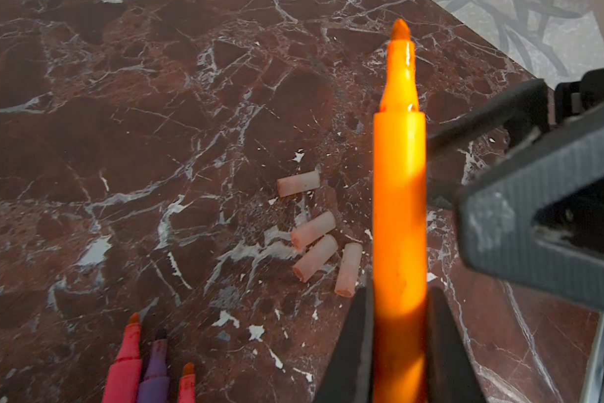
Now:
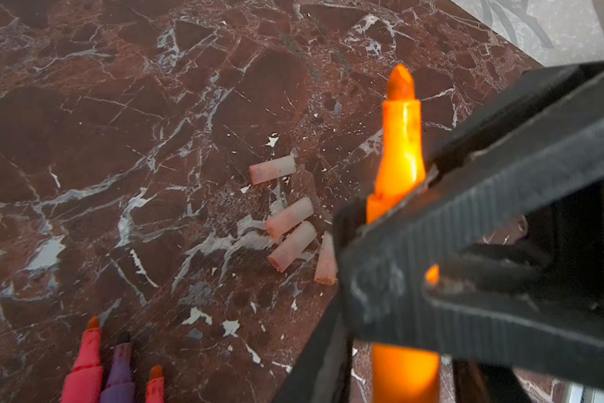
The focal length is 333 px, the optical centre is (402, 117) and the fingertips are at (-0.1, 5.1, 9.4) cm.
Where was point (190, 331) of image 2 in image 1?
[219, 332]
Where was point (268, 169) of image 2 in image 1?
[294, 183]
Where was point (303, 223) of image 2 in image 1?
[326, 236]
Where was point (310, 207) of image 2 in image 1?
[332, 221]
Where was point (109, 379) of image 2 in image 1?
[147, 372]
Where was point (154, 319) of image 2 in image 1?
[188, 319]
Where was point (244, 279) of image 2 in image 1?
[270, 286]
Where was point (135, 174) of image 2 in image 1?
[174, 181]
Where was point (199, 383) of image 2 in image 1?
[226, 383]
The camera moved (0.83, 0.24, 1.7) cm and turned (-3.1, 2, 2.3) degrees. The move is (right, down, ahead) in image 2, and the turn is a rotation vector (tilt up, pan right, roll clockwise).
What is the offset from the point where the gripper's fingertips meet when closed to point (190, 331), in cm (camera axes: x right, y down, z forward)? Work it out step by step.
Match in image 1: (219, 332)
Lens distortion: small
With the camera's turn undone = (219, 332) rotated by (3.1, -2, -2.3) degrees = (218, 318)
Parallax in x = 218 - 190 = 28 px
Pixels from centre = 218 - 402 = -184 px
Depth = (focal length * move right - pixels from centre * move ahead) / parallax = (333 * 0.83 - (-184) * 1.7) / 28 = (276.39 - (-312.8)) / 28 = 589.19 / 28 = 21.0 cm
Right of the camera: about -13.4 cm
Down from the camera: about 12.6 cm
From the fingertips = (right, down, depth) - fingertips = (-13.4, 12.6, 21.0) - (-0.1, 5.1, 9.4) = (-13.3, 7.5, 11.6) cm
Is that point where the fingertips would close? no
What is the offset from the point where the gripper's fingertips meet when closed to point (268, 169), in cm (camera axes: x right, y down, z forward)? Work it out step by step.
Match in image 1: (294, 183)
Lens distortion: small
With the camera's turn undone = (294, 183) rotated by (3.1, -2, -2.3) degrees = (285, 170)
Parallax in x = 285 - 268 = 17 px
Pixels from centre = 285 - 402 = -117 px
Depth = (focal length * move right - pixels from centre * move ahead) / parallax = (333 * 0.83 - (-117) * 1.7) / 17 = (276.39 - (-198.9)) / 17 = 475.29 / 17 = 28.0 cm
Right of the camera: about -11.3 cm
Down from the camera: about 4.1 cm
From the fingertips = (right, down, depth) - fingertips = (-11.3, 4.1, 28.0) - (-0.1, 5.1, 9.4) = (-11.2, -1.0, 18.6) cm
Is that point where the fingertips would close? no
